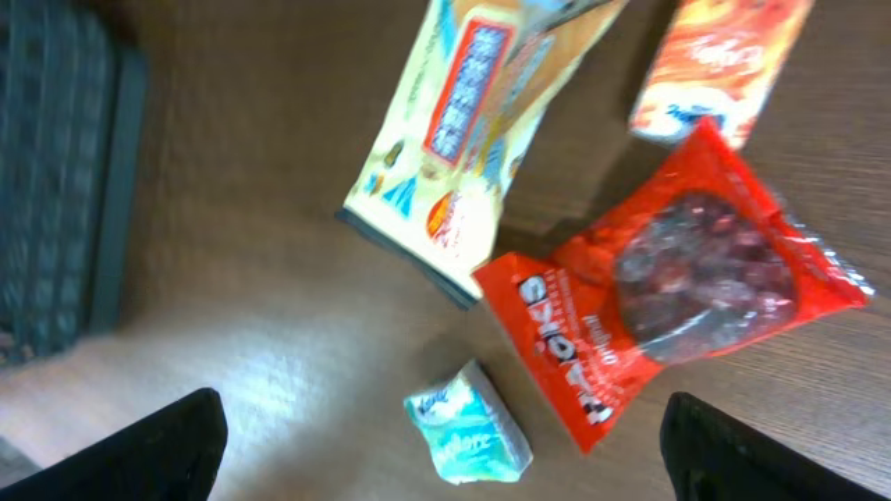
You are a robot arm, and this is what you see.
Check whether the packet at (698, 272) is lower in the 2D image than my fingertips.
no
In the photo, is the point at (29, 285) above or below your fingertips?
above
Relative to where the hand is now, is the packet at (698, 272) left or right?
right
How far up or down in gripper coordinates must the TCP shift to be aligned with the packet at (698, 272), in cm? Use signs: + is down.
3.0
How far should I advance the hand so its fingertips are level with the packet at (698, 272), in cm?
12.4
